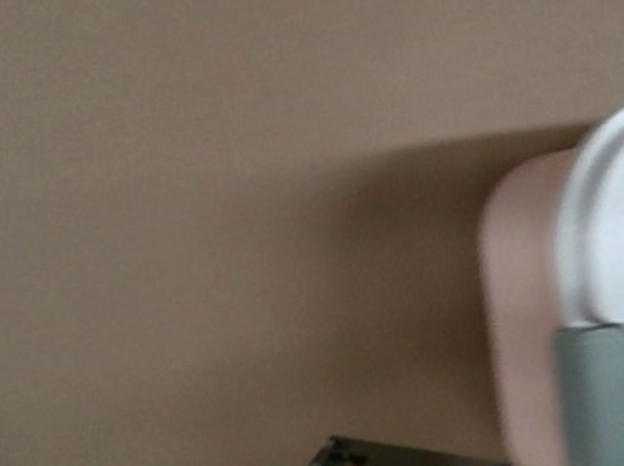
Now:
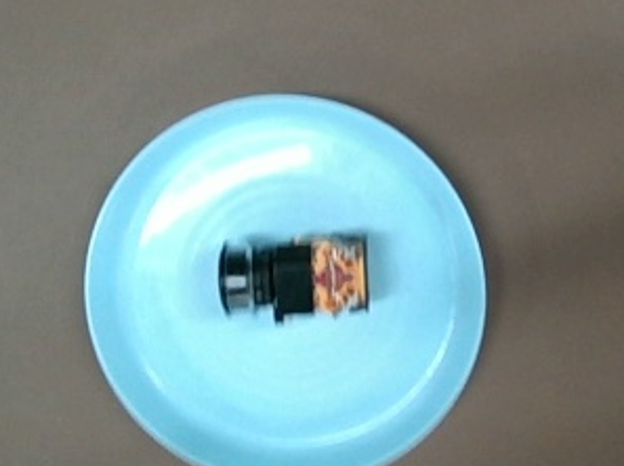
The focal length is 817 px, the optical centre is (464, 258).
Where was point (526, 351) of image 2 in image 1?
out of view
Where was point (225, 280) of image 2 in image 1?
out of view
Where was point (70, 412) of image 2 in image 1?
out of view
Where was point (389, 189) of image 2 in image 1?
out of view
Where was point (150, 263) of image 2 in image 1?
out of view
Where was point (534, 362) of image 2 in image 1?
out of view
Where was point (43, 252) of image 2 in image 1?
out of view
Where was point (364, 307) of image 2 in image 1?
out of view
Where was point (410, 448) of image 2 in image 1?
out of view
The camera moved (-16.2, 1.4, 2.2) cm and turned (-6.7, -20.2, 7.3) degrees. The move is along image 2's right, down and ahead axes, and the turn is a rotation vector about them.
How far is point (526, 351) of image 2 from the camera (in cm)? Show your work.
In image 1: out of view, so can't triangulate
Depth by eye ≈ 40.8 cm
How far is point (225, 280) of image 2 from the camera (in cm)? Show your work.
In image 1: out of view, so can't triangulate
Depth by eye ≈ 36.1 cm
